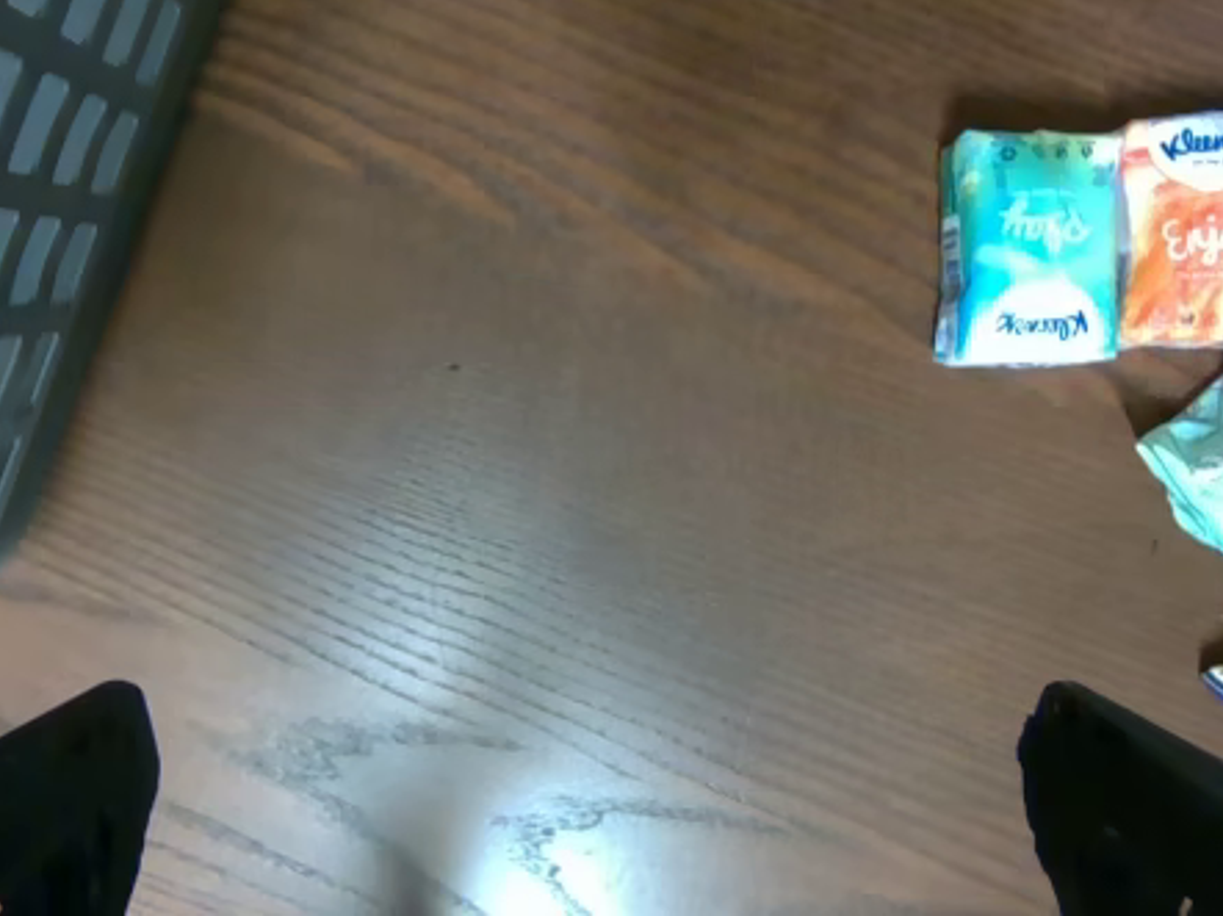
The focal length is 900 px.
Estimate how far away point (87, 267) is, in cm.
28.4
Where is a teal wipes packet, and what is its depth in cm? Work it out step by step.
Position in the image: (1030, 184)
Edges: (1026, 363), (1032, 133)
Size in pixels = √((1032 − 1026)² + (363 − 133)²) = 230 px
Real size ≈ 7.3 cm
Distance from the camera = focal length × real size ÷ size in pixels = 900 × 7.3 ÷ 230 = 28.6 cm
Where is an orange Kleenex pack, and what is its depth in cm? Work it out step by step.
Position in the image: (1210, 164)
Edges: (1210, 114), (1210, 344)
Size in pixels = 344 − 114 = 230 px
Real size ≈ 7.3 cm
Distance from the camera = focal length × real size ÷ size in pixels = 900 × 7.3 ÷ 230 = 28.6 cm
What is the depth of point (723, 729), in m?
0.33
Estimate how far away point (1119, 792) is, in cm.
7.8
